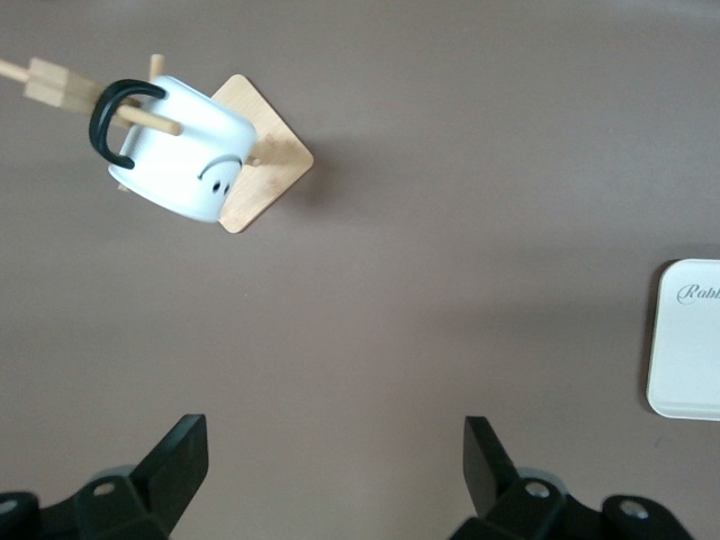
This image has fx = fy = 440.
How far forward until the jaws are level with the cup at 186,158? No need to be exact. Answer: 17 cm.
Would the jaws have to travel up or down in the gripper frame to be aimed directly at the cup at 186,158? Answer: Up.
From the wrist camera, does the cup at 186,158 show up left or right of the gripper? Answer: Left.
